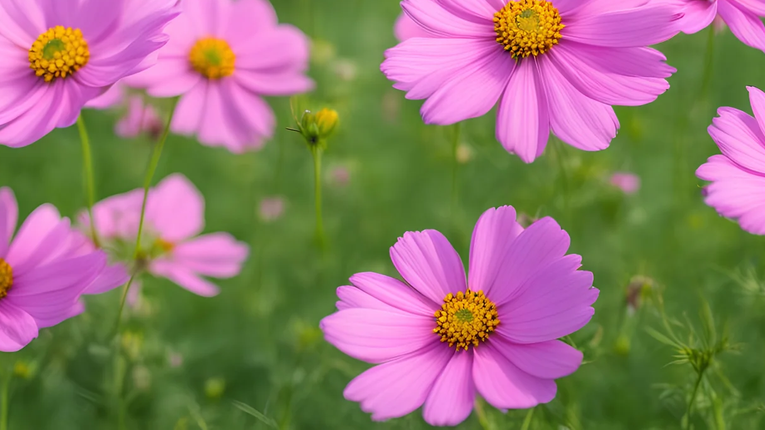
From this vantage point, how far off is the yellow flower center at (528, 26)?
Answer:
29.9 cm.
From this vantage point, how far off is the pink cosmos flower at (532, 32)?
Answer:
29.8 cm.
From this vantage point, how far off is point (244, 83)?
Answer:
38.7 cm.
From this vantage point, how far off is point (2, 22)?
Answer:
31.9 cm.
